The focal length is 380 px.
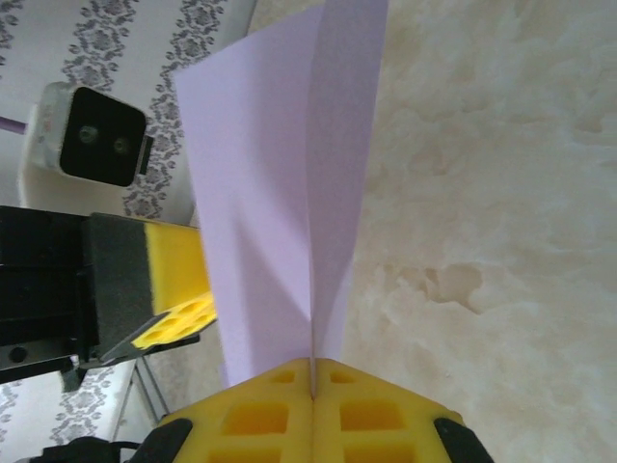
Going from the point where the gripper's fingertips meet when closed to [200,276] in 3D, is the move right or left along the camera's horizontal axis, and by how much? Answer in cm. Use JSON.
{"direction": "left", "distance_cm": 4.1}

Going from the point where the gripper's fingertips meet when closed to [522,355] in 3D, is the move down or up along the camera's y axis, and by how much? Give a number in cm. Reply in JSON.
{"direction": "down", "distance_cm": 2.5}

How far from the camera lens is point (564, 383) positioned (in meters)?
0.173

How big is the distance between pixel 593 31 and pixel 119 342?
0.274m

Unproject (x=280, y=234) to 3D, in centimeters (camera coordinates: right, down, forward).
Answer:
(-0.9, 0.0, 11.9)

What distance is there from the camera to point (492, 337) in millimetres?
205

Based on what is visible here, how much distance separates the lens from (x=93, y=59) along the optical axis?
0.597 metres

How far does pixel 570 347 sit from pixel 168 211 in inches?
25.70

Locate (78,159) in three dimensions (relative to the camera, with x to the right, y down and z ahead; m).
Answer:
(-0.107, -0.035, 0.175)

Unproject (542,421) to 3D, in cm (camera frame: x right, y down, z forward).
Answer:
(11.0, 8.7, 17.6)

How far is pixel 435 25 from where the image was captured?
0.969 ft

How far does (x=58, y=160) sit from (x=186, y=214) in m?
0.561

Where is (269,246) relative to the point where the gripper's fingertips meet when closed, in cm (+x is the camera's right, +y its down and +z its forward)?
(-1.3, -3.2, 2.7)

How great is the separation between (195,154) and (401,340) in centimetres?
18.6

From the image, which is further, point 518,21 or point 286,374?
point 518,21

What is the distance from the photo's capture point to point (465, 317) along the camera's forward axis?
0.219m

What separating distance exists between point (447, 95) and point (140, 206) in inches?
22.32

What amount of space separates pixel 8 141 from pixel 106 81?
170 millimetres

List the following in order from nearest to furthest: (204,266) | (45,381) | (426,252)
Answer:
(204,266), (426,252), (45,381)

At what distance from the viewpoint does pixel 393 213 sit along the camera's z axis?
0.283m

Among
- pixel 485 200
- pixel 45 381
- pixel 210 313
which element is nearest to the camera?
pixel 210 313

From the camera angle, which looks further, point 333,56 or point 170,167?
point 170,167

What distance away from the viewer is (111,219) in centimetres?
14.6

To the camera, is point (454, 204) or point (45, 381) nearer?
point (454, 204)

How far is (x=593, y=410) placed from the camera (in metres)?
0.163

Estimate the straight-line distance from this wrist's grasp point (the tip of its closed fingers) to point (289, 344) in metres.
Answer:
0.026

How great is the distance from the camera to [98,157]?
182 mm
